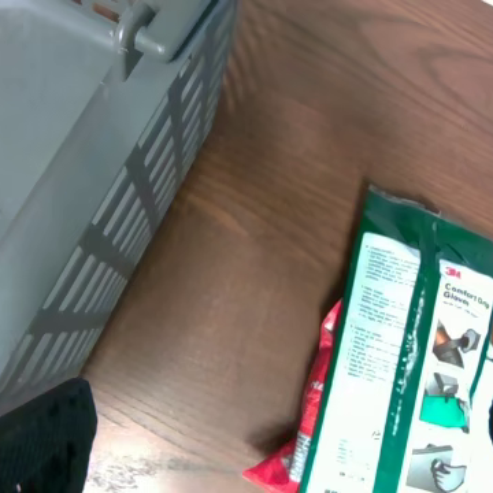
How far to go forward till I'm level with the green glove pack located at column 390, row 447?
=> approx. 15.9 centimeters
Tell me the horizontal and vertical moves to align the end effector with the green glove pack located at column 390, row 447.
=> right 7.6 centimeters, then down 20.6 centimeters
